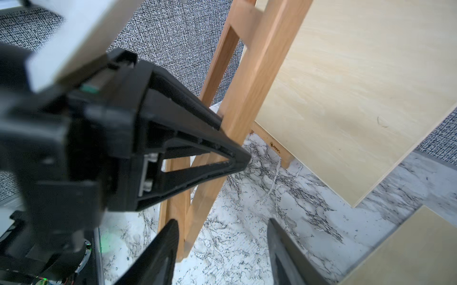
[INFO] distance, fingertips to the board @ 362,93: 31.4 centimetres
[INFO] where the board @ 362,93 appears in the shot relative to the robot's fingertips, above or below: above
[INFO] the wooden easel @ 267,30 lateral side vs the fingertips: right
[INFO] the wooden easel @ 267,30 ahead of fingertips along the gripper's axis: 2.6 centimetres
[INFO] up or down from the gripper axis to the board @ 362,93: up
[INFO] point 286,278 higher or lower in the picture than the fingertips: lower
